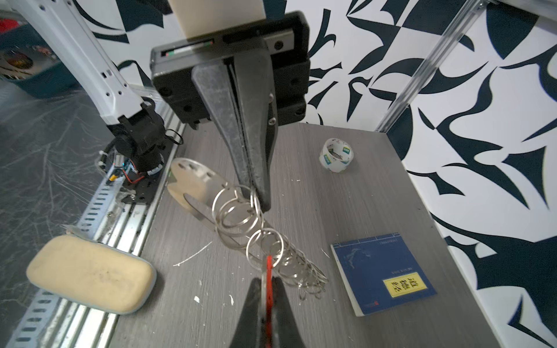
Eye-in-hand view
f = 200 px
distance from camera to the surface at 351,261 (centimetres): 41.7
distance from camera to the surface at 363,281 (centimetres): 39.1
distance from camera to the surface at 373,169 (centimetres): 61.1
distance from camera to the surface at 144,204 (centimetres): 42.4
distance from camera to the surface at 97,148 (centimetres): 48.8
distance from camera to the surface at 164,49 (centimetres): 12.1
